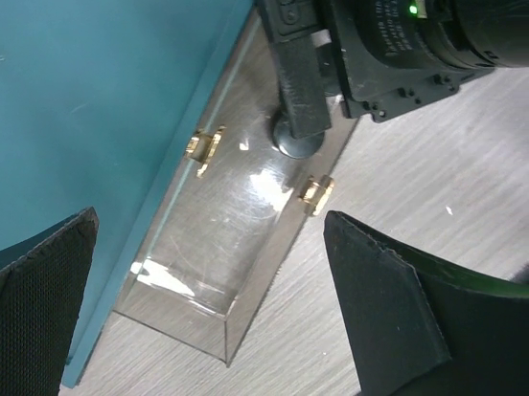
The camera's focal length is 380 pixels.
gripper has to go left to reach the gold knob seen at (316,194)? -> No.
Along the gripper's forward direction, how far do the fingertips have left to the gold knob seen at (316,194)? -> Still 0.125 metres.
